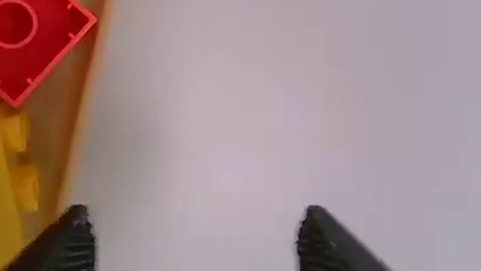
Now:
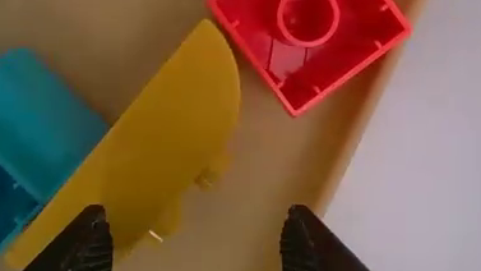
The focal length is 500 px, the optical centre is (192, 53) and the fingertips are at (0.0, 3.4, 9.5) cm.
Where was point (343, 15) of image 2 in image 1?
[41, 17]
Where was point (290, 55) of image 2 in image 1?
[2, 57]
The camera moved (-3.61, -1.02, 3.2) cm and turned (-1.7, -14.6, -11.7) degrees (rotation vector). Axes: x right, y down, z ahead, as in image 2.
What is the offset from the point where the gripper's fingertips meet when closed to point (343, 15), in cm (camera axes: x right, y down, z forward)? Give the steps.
In image 1: (41, 17)
Lens distortion: small
With the camera's turn undone = (41, 17) rotated by (1.7, 14.6, 11.7) degrees = (183, -12)
Parallax in x = 183 − 343 = -160 px
Pixels from centre = 183 − 192 = -9 px
Depth = (focal length × move right − pixels from centre × move ahead) ÷ parallax = (500 × (-3.61) − (-9) × 3.2) ÷ (-160) = (-1805 − (-28.8)) ÷ (-160) = -1776.2 ÷ (-160) = 11.1 cm
Right of the camera = (x − centre x) × depth ÷ focal length = (343 − 192) × 11.1 ÷ 500 = 3.4 cm
Down from the camera = (y − centre y) × depth ÷ focal length = (15 − 53) × 11.1 ÷ 500 = -0.8 cm
From the fingertips = (right, down, depth) − fingertips = (3.4, -0.8, 11.1) − (0.0, 3.4, 9.5) = (3.4, -4.2, 1.6) cm
Between the fingers? no
